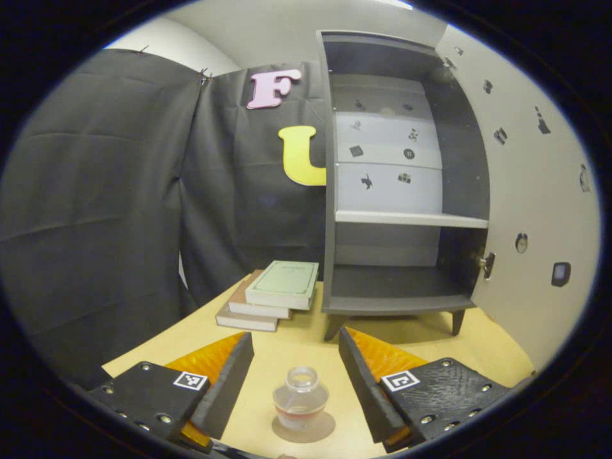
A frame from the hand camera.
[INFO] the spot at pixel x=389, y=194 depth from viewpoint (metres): 0.647
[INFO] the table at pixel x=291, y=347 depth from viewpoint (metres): 0.435
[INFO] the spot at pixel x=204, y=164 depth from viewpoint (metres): 0.883
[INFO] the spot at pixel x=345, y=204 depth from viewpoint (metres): 0.685
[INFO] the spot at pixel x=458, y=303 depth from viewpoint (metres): 0.344
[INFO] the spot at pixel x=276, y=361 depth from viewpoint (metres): 0.377
